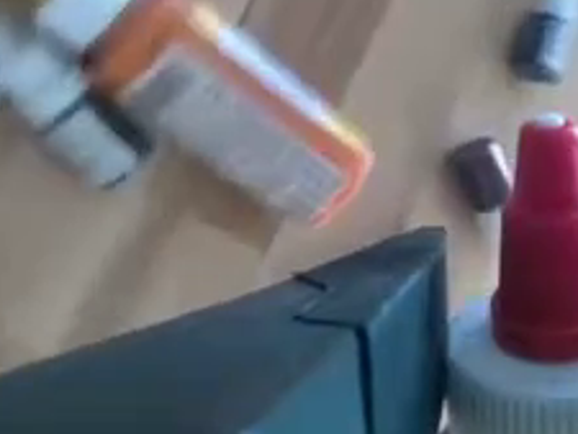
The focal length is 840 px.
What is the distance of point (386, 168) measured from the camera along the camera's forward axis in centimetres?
29.2

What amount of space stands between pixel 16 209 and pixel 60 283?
0.02 metres

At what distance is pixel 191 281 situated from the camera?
10.33 inches

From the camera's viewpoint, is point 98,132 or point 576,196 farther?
point 98,132

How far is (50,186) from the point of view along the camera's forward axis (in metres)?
0.24

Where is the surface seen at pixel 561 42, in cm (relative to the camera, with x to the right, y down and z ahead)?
(10.5, -6.7, 30.7)

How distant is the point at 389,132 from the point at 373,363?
0.23 metres

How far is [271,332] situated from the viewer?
0.224 ft

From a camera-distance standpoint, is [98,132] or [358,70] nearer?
[98,132]

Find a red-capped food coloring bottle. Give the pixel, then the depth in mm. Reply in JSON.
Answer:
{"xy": [548, 340], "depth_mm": 87}

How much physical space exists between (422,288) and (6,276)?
0.17 metres

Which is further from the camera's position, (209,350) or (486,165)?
(486,165)

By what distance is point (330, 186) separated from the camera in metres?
0.24

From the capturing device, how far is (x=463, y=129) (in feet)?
1.01

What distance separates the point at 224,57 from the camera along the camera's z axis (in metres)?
0.23

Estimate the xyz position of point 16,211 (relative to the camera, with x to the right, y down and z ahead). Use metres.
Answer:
(-0.069, -0.002, 0.239)

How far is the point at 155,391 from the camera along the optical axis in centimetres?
5.8

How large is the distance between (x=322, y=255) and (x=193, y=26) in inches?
3.63
